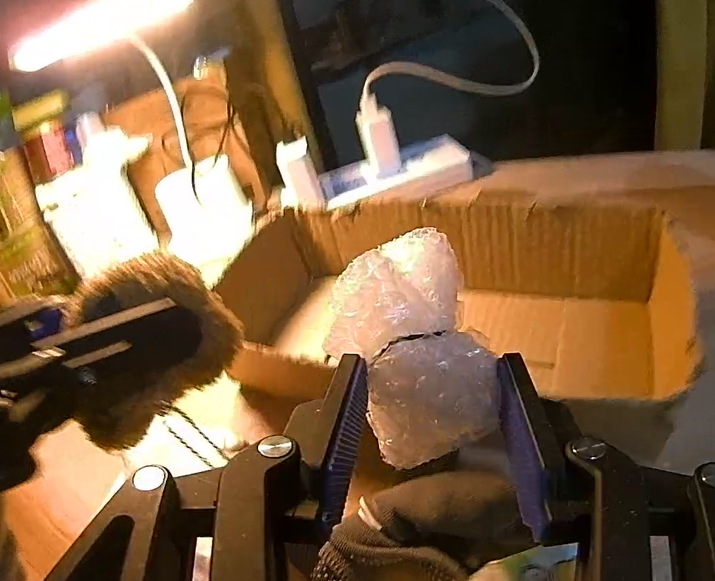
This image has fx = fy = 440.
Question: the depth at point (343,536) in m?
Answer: 0.168 meters.

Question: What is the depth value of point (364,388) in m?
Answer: 0.115 meters.

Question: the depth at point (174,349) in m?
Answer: 0.124 meters.

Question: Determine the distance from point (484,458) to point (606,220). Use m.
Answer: 0.141 meters.

